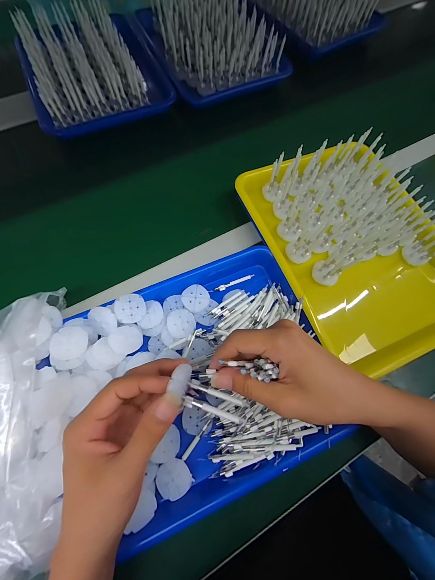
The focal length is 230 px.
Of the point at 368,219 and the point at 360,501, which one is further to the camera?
the point at 368,219

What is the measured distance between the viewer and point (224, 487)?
239 mm

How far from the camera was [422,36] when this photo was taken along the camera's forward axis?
69.8 centimetres

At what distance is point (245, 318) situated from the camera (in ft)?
0.94

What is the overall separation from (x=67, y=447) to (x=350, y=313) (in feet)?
1.93

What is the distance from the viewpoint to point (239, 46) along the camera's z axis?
17.86 inches

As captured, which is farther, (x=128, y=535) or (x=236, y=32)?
(x=236, y=32)

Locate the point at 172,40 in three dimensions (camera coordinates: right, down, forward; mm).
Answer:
(-91, -507, 459)

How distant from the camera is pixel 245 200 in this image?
340 mm

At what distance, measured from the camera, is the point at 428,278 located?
0.36m

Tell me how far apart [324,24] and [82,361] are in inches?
32.13

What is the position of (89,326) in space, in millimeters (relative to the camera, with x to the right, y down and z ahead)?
(-156, 45, 276)

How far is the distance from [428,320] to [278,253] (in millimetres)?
304

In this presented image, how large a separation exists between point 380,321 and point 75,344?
563mm

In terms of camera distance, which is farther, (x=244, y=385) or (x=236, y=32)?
(x=236, y=32)

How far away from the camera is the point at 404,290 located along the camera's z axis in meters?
0.40

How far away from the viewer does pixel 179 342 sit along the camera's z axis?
276 mm

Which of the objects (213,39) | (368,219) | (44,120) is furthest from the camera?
(213,39)

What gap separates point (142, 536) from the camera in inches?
8.72

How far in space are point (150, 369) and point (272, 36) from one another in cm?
66.4

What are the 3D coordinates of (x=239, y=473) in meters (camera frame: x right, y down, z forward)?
(0.023, 0.194, 0.238)

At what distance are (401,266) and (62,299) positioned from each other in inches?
19.65

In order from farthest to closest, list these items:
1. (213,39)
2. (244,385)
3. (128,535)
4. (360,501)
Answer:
1. (213,39)
2. (360,501)
3. (128,535)
4. (244,385)
